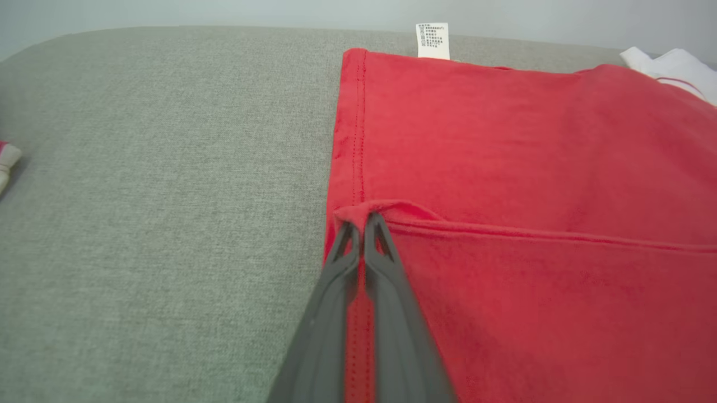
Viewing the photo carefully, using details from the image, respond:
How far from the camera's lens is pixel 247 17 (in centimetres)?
38.3

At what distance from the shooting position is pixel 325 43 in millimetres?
232

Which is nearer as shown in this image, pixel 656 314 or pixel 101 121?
pixel 656 314

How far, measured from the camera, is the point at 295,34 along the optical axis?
0.24 metres

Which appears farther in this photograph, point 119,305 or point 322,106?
point 322,106

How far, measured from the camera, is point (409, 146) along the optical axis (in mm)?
171

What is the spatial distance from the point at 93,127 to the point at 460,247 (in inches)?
9.42

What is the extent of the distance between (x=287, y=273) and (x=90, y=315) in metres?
0.09

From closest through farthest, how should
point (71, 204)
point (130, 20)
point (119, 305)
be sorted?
point (119, 305) < point (71, 204) < point (130, 20)

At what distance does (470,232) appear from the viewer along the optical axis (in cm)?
13.9

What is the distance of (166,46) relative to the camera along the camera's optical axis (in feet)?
0.74

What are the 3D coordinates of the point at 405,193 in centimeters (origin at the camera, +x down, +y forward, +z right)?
(-1.1, 15.1, 2.5)

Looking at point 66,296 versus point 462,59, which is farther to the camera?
point 462,59

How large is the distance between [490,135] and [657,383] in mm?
150

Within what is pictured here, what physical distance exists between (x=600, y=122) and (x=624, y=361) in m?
0.16

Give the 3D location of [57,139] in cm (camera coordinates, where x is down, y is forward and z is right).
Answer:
(-4.9, 16.7, -19.6)

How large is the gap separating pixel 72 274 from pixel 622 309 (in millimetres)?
262

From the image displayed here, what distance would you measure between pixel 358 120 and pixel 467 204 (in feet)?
0.29

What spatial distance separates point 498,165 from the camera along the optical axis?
0.17m

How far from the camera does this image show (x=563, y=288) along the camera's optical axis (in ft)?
0.42

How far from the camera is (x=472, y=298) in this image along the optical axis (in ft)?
0.41

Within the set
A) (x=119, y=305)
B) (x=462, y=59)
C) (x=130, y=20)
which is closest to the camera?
(x=119, y=305)

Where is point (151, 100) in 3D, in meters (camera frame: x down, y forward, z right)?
(-0.080, 0.185, -0.144)
